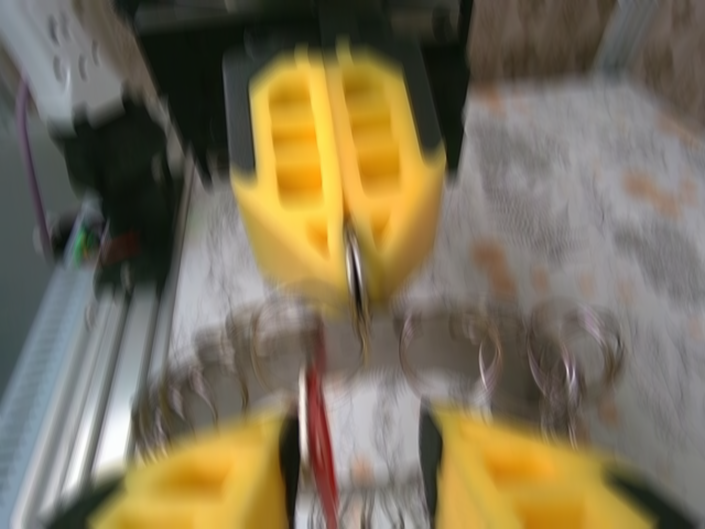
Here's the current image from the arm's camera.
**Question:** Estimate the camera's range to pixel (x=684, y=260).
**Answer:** 0.441 m

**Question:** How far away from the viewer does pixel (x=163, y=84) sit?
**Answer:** 0.130 m

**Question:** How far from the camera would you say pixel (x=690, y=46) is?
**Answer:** 0.651 m

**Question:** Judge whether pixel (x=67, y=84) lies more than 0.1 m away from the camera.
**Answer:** Yes

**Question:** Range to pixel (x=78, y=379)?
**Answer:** 0.366 m

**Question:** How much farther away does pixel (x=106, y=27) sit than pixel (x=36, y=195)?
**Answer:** 0.177 m

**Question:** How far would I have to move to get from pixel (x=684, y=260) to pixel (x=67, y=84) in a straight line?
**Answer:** 0.599 m

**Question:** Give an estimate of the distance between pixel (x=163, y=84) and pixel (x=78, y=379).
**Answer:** 0.335 m

